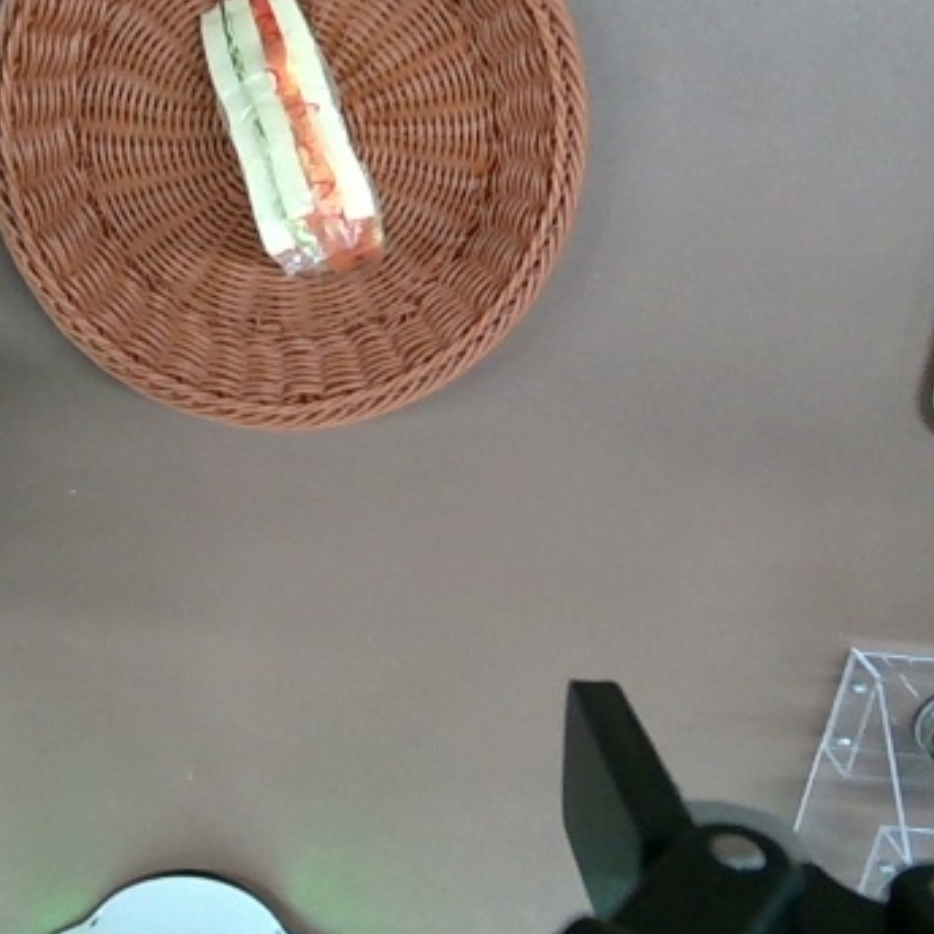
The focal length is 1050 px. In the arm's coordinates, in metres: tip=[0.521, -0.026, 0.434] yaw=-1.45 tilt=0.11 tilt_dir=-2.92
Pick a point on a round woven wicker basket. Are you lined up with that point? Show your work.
Round woven wicker basket: pixel (120, 144)
Going straight down, the gripper lands at: (306, 241)
Error right in the image ≈ -0.095 m
Error up in the image ≈ 0.055 m
Image right, in the arm's axes = (cos(yaw), sin(yaw)) = (cos(-1.45), sin(-1.45)) = (0.121, -0.993)
Image up, in the arm's axes = (-sin(yaw), cos(yaw)) = (0.993, 0.121)
Move = error right · image right + error up · image up = -0.095 · (0.121, -0.993) + 0.055 · (0.993, 0.121) = (0.043, 0.101) m
New position = tip + move = (0.521, -0.026) + (0.043, 0.101) = (0.564, 0.075) m
Distance to move = √(0.043² + 0.101²) = 0.110 m
Lined up (within 0.02 m)? 0.110 ≥ 0.02, so no
